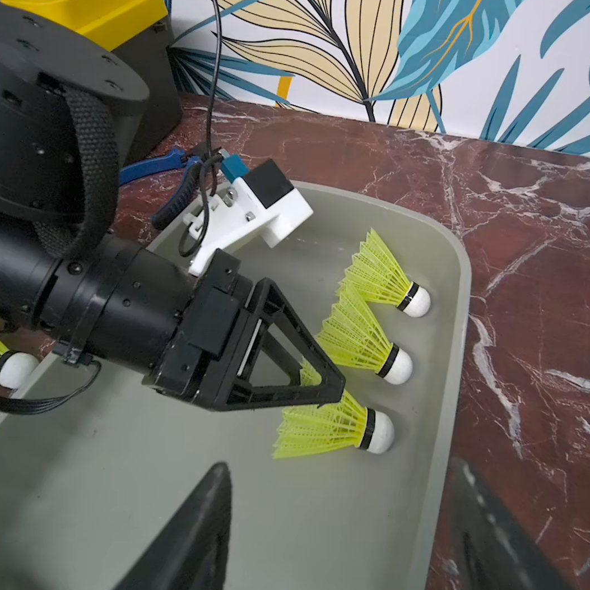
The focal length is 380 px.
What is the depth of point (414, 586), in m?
0.173
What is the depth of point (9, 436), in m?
0.230
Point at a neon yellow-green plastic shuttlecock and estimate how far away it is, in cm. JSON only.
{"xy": [342, 425], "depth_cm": 25.1}
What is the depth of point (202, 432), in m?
0.279
